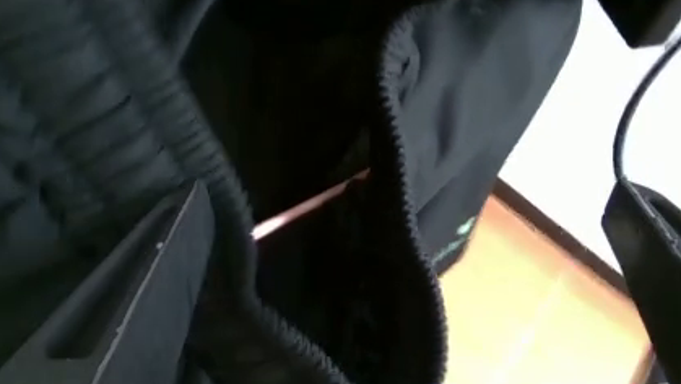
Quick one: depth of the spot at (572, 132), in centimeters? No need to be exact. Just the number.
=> 155
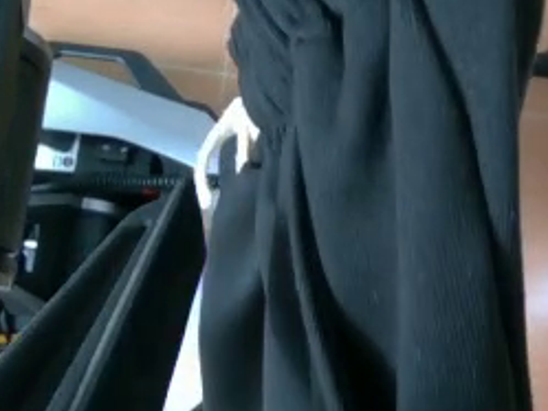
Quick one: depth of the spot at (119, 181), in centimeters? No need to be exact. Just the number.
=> 100
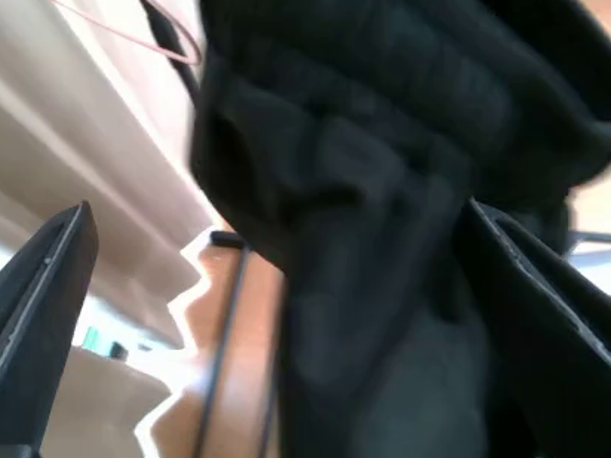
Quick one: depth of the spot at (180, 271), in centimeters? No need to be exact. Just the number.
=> 122
